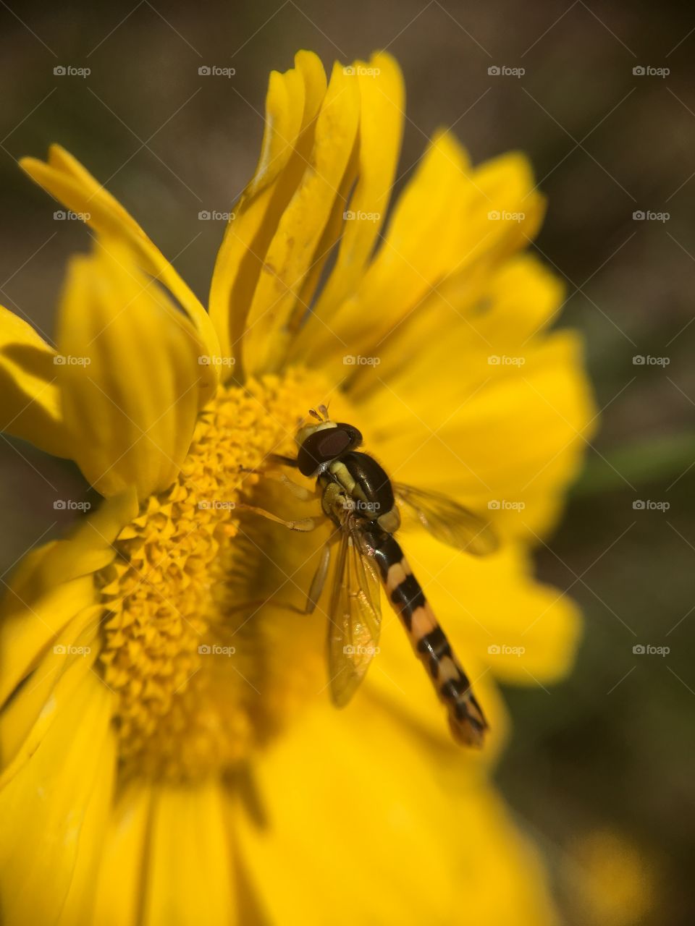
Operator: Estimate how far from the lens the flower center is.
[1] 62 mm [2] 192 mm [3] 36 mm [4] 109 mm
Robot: 3
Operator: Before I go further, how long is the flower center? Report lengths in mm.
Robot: 11 mm.
